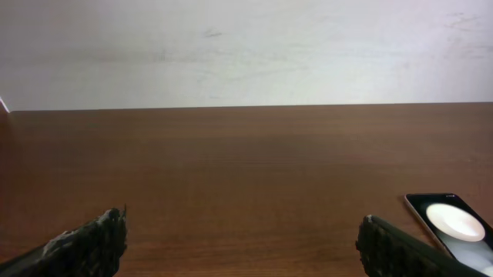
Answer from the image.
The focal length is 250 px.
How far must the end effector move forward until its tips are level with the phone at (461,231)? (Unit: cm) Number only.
14.3

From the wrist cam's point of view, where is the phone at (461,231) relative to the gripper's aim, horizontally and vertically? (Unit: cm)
right: 25.2, then down: 15.5

